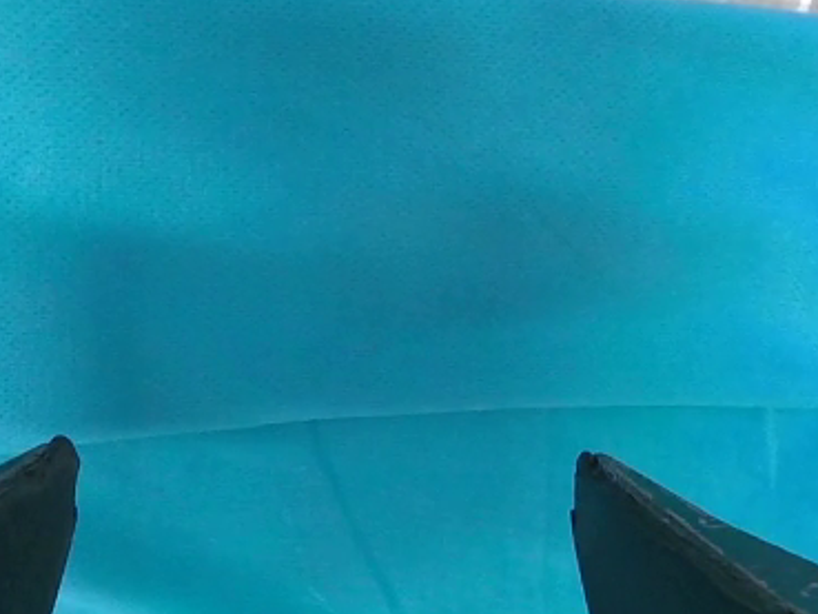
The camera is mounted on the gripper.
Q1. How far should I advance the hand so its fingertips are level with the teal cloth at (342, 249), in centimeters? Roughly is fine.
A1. 6

